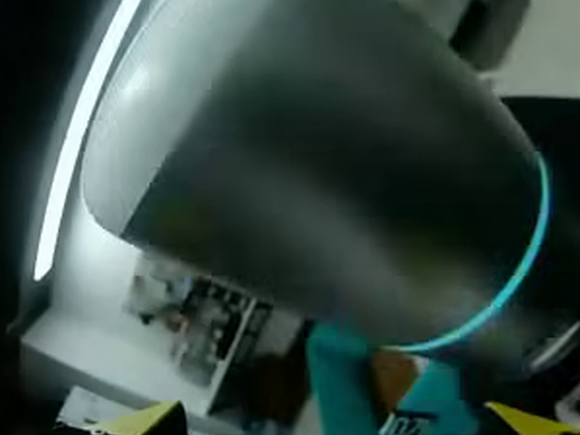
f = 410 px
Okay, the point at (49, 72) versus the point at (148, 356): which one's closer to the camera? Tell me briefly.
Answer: The point at (49, 72), I think.
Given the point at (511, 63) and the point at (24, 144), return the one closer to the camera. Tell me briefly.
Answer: The point at (511, 63) is in front.
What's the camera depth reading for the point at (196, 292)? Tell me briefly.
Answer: Close to 339 cm.
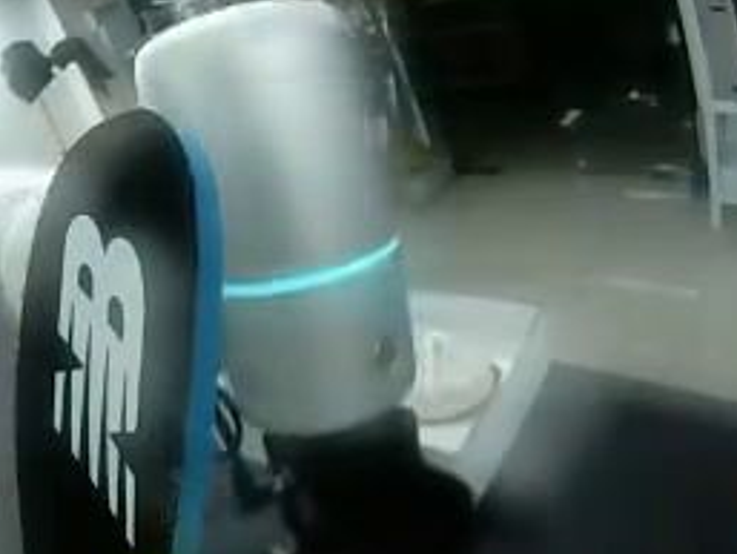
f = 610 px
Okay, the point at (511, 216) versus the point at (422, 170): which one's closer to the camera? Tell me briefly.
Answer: The point at (511, 216), I think.
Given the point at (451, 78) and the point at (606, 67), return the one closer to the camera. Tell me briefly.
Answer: The point at (606, 67) is in front.
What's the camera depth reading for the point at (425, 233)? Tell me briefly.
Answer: Close to 333 cm.
